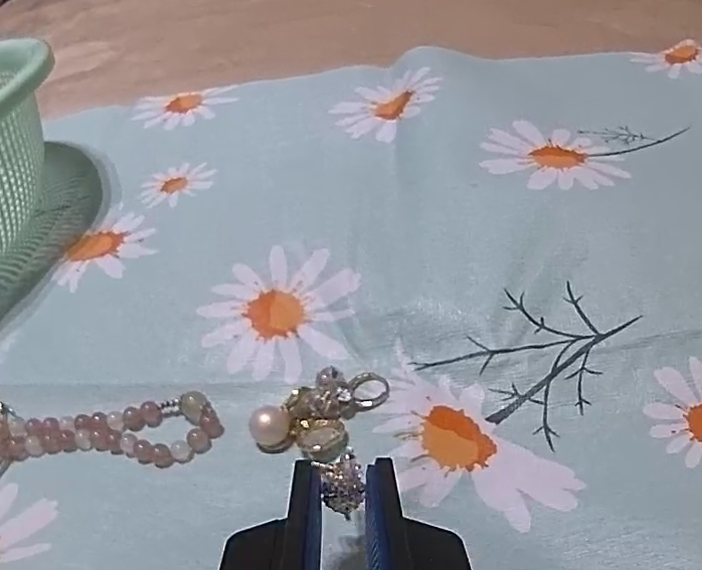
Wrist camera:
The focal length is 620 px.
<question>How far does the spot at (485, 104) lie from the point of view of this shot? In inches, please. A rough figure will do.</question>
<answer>11</answer>
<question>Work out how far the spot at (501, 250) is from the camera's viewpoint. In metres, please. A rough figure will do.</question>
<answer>0.21</answer>
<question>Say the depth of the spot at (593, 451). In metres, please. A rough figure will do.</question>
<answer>0.15</answer>
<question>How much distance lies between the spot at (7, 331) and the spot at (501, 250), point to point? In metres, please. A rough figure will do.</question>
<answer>0.19</answer>
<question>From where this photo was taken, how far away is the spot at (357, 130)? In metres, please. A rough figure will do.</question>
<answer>0.29</answer>
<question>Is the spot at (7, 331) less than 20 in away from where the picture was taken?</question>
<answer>Yes</answer>
